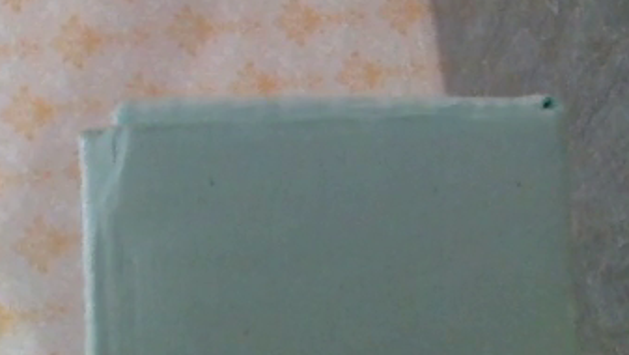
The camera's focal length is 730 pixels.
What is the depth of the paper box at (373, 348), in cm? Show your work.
True size ≈ 4.1 cm
Edges: (86, 354), (575, 345)
Size in the image = √((575 - 86)² + (354 - 345)²) = 489 px
Depth = focal length · true size / size in the image = 730 · 4.1 / 489 = 6.1 cm
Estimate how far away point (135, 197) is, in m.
0.061
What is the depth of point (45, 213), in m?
0.773
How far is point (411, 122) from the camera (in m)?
0.062
